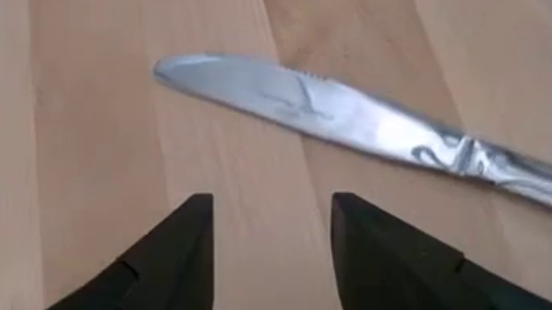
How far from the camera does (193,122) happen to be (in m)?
0.173

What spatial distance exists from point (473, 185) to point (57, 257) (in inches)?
5.13

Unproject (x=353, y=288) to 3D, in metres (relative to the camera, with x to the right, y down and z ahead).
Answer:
(0.013, 0.023, 0.095)

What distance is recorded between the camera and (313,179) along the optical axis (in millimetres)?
161

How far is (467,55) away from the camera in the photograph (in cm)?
16.5

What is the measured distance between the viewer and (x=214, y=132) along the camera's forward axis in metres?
0.171

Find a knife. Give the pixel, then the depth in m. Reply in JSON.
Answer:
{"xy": [419, 138], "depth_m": 0.157}

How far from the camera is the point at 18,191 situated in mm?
176

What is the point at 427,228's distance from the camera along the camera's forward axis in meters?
0.152

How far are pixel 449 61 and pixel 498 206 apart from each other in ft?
0.151

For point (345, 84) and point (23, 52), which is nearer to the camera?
point (345, 84)

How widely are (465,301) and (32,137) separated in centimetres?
16.2

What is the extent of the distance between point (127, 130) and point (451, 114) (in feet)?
0.342

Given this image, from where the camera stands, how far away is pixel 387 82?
0.167 meters

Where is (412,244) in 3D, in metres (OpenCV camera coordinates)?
(0.021, 0.014, 0.083)

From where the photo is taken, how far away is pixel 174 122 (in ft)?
0.573

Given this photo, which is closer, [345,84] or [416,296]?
[416,296]
